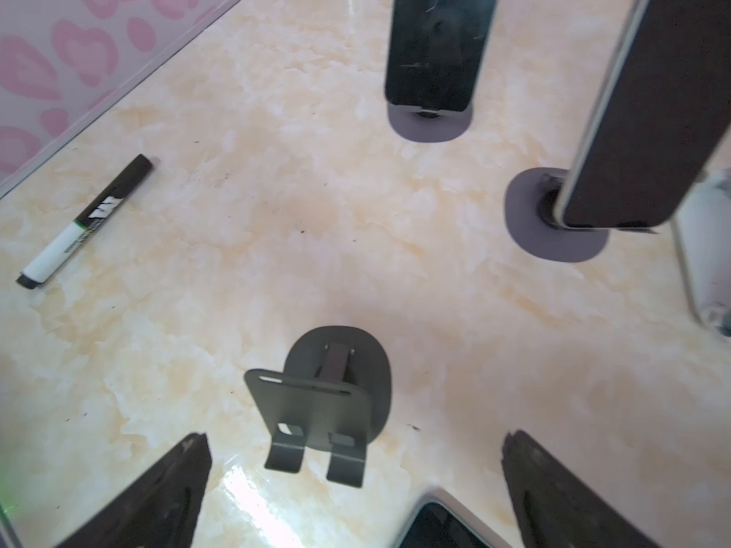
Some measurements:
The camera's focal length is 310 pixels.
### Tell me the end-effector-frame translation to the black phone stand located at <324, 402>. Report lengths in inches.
Move 0.5 inches left, 0.9 inches down and 1.5 inches forward.

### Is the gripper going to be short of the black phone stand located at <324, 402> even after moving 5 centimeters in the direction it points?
no

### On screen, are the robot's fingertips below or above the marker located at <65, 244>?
The robot's fingertips appear below the marker located at <65, 244> in the photo.

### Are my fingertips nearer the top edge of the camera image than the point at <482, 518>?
Yes.

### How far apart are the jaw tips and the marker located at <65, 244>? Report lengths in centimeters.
31.7 centimeters, roughly.

